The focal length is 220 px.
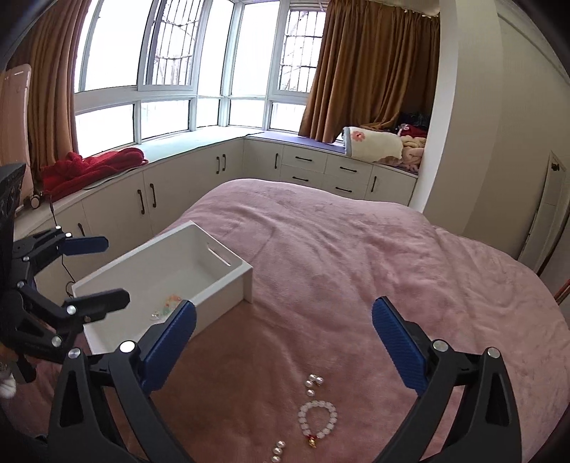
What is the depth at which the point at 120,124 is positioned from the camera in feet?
3.598

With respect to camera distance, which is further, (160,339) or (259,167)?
(259,167)

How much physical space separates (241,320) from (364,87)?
2133 millimetres

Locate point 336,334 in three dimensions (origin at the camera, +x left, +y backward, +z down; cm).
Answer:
(-9.4, -36.0, 17.6)

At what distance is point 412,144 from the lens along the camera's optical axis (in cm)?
136.6

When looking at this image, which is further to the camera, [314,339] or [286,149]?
[286,149]

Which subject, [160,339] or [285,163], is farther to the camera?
[285,163]

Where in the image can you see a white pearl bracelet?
[316, 419]

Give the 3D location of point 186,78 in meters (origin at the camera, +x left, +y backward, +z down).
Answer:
(0.918, -1.501, -1.484)

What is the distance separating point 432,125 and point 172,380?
6.047 ft

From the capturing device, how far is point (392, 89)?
1.441m

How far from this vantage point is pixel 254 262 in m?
0.495

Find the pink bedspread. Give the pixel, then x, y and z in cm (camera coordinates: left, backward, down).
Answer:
[374,255], at (-23.8, -54.5, 5.0)

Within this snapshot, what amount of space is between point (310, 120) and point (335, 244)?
174.2 cm

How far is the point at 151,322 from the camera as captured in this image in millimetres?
330

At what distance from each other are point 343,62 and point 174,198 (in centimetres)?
181.8

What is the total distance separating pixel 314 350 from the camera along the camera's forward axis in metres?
0.332

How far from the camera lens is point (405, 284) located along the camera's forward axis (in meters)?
0.434

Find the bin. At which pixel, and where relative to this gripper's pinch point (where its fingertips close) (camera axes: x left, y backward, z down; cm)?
[246, 267], offset (6.2, -21.7, 1.3)

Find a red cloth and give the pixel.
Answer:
[95, 167]

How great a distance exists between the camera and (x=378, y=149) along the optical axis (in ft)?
4.562
